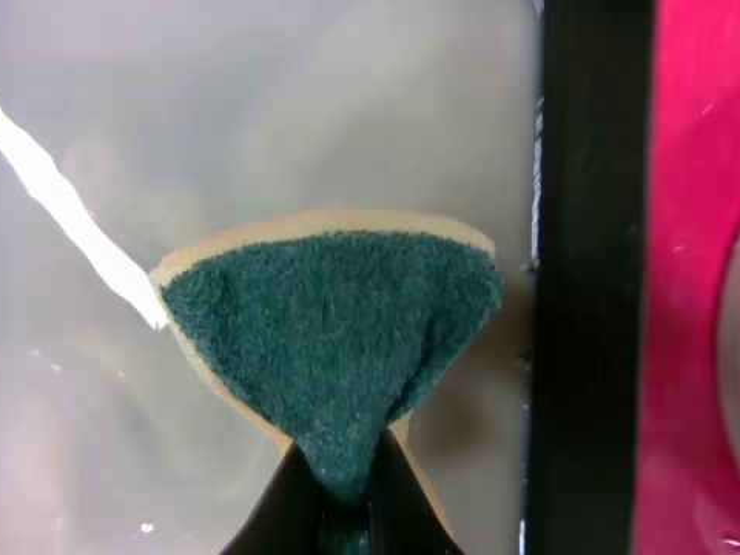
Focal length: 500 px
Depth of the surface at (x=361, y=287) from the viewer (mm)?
Approximately 84 mm.

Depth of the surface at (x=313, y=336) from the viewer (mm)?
Approximately 83 mm.

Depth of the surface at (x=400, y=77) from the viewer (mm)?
Approximately 142 mm.

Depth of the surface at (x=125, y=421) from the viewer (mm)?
Approximately 135 mm.

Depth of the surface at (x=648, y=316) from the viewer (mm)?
Approximately 153 mm.

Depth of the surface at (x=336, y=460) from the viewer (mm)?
Approximately 79 mm.

